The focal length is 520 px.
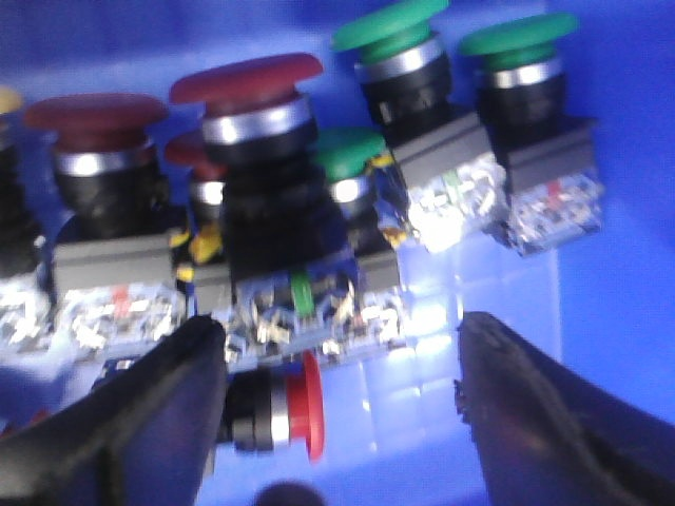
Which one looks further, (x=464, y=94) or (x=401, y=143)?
(x=464, y=94)

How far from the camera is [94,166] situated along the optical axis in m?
0.140

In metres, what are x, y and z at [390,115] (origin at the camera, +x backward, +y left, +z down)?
(-0.163, -0.016, -0.036)

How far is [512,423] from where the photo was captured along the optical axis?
0.291ft

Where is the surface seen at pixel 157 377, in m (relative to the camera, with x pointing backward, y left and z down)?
(-0.086, 0.030, 0.024)

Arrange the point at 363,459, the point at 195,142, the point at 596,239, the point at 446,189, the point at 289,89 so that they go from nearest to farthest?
the point at 289,89 < the point at 195,142 < the point at 446,189 < the point at 596,239 < the point at 363,459

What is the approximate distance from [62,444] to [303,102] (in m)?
0.088

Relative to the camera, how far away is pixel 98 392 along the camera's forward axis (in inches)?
3.16

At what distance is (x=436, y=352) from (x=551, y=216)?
0.245 ft

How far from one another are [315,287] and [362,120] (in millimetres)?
73

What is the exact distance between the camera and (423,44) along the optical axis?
0.507ft

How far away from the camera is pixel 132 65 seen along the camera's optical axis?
160 millimetres

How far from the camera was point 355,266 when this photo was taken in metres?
0.141

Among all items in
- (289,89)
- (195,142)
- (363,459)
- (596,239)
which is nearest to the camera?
(289,89)

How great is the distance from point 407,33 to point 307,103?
0.148ft

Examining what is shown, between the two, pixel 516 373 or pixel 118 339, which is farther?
pixel 118 339

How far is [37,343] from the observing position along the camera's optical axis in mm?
153

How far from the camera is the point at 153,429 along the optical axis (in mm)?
80

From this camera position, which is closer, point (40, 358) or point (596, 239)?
point (40, 358)

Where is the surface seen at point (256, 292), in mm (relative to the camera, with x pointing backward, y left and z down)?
(-132, 21, 16)

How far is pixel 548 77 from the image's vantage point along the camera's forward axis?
6.62 inches

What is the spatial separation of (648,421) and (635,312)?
0.139 metres

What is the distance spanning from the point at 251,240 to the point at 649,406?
166mm
